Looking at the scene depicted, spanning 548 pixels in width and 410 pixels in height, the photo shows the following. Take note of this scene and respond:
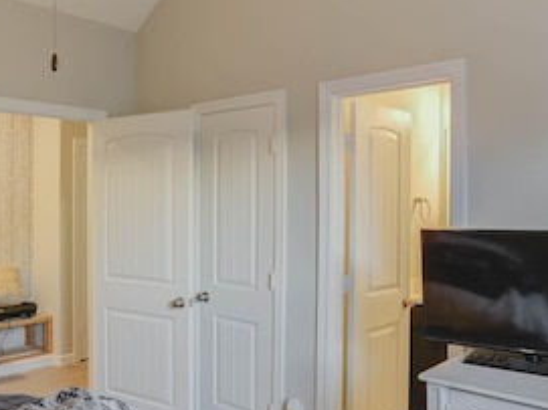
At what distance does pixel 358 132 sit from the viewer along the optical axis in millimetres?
2933

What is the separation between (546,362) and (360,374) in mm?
1073

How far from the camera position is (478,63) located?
2361 mm

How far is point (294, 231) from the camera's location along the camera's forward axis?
2.97 meters

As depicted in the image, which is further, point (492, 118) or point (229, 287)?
point (229, 287)

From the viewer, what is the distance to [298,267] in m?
2.95

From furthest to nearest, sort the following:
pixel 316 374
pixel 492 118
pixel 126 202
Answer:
1. pixel 126 202
2. pixel 316 374
3. pixel 492 118

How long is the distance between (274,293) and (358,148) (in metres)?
0.89

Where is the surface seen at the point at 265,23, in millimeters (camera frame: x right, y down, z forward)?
(-57, -1001, 3079)

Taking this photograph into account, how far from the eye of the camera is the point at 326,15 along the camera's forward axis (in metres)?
2.84

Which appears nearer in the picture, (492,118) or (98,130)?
(492,118)

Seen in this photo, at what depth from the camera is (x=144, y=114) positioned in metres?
3.58

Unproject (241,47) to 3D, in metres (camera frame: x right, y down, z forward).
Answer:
(-0.20, -0.90, 3.19)

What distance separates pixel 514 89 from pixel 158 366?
2.37 m

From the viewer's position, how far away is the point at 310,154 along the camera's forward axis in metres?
2.90

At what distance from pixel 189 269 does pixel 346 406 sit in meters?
1.12

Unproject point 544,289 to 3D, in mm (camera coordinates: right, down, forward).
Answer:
(938, 299, 2019)

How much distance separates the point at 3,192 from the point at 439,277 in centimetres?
407

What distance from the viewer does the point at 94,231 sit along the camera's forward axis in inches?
139

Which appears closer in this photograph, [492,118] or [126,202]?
[492,118]

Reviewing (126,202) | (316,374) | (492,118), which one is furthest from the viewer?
(126,202)

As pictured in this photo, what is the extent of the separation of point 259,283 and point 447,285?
1149mm

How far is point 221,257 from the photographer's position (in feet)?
10.6
